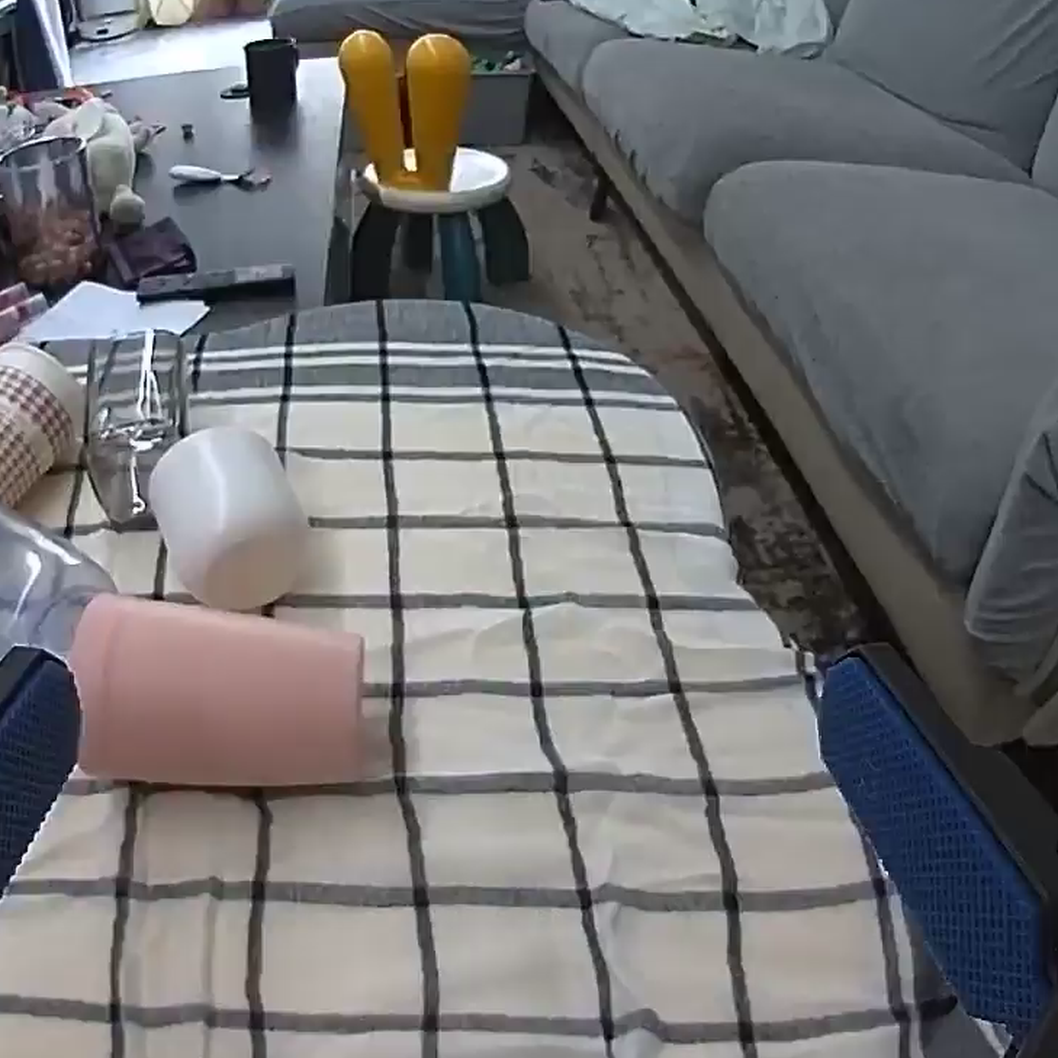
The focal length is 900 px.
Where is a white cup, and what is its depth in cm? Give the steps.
Location: (230, 517)
Edges: (167, 549), (293, 488)
Apparent span = √((293 − 167)² + (549 − 488)²) = 140 px
True span ≈ 6.4 cm
Distance from the camera = focal length × true span ÷ apparent span = 900 × 6.4 ÷ 140 = 41.1 cm
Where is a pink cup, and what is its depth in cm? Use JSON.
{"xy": [189, 694], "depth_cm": 29.7}
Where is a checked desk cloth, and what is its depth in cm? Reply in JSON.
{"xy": [584, 989], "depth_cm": 25.5}
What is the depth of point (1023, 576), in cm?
53.2
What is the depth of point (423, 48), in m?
1.308
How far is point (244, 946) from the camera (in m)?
0.269
